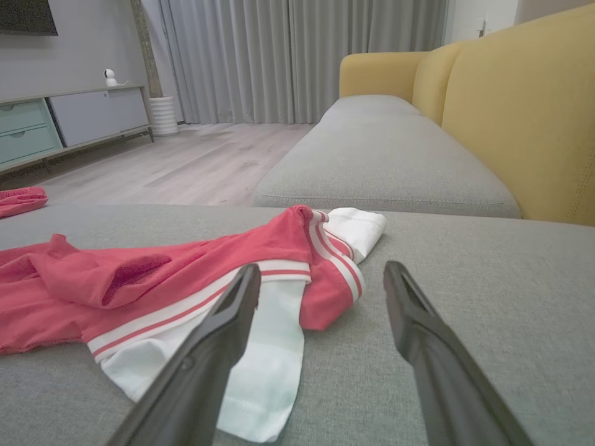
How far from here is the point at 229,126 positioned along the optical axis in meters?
3.756

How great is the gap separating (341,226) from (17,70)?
286.3 centimetres

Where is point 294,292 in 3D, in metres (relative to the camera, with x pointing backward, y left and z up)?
(-0.213, 0.002, -0.049)

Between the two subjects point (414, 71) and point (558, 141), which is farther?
point (414, 71)

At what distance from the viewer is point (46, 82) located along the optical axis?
2.364 metres

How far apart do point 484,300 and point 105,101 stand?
285.6cm

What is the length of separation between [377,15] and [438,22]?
61.2cm

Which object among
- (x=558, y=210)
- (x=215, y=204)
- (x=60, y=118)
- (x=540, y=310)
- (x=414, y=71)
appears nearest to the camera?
(x=540, y=310)

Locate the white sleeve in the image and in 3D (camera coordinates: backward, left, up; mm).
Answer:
[268,359], at (-190, 19, -87)

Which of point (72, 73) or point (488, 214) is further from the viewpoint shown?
point (72, 73)

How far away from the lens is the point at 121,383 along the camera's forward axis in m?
0.186

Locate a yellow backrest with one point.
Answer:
[590,118]

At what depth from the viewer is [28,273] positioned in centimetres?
29.2

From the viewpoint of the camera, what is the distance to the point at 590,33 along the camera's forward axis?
0.454 metres

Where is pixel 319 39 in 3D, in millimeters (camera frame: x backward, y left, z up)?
(-3333, -236, 1923)

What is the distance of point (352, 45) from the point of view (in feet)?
10.816

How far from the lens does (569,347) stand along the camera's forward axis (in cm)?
19.1

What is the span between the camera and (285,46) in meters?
3.423

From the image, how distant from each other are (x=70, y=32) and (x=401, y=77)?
2622mm
